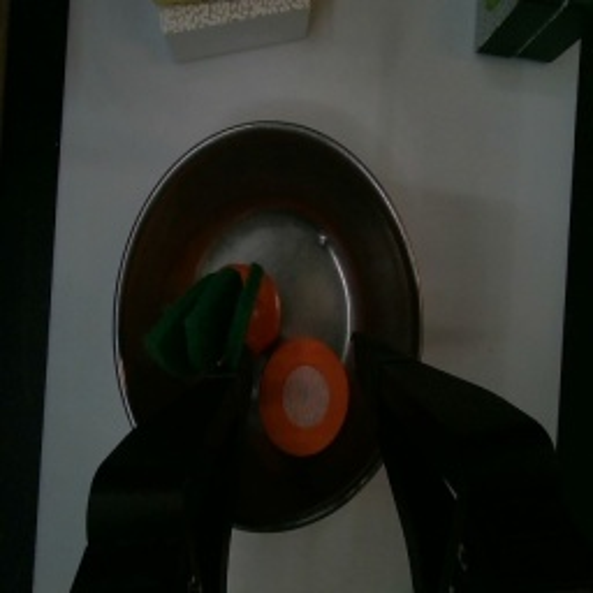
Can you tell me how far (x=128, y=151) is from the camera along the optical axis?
186mm

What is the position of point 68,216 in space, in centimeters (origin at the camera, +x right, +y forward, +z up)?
(-11.8, 18.5, 3.2)

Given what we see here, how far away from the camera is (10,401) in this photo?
18.7 centimetres

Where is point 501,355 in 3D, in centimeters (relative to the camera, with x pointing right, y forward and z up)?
(11.4, 20.2, -2.4)

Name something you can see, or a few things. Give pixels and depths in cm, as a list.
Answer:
- bowl [306,269]: 18.9 cm

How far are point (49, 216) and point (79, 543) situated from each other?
0.426 feet

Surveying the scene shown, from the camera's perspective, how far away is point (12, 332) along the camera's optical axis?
7.33 inches

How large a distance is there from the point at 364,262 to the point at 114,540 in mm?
138

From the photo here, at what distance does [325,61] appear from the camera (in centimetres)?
19.1

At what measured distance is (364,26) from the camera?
0.192m

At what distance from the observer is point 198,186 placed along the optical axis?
0.155 m

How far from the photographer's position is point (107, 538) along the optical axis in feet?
0.225

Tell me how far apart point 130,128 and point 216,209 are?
0.061m

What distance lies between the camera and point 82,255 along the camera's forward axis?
7.33 inches

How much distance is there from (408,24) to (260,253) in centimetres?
12.2
